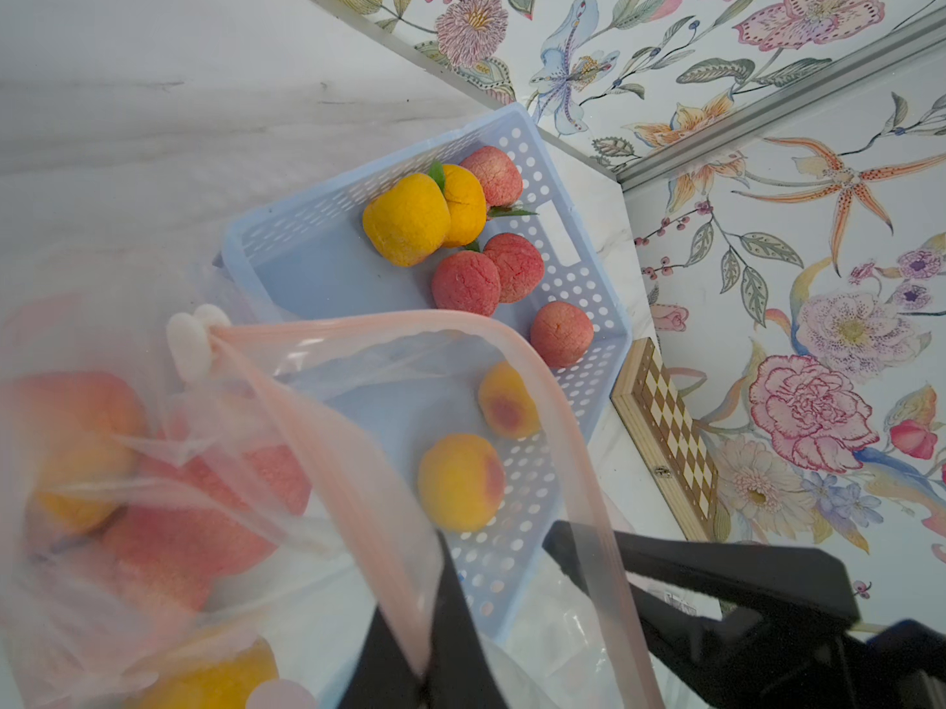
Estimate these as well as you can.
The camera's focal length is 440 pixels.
<question>Any idea how wide the peach located at (x=458, y=470) is? Measure in cm.</question>
<answer>About 6.1 centimeters.</answer>
<question>Which object, the peach located at (x=458, y=470) or the bag, has more distance to the camera?</question>
<answer>The peach.</answer>
<question>what depth is the blue basket at
Measure in cm.</question>
<answer>About 30.1 centimeters.</answer>
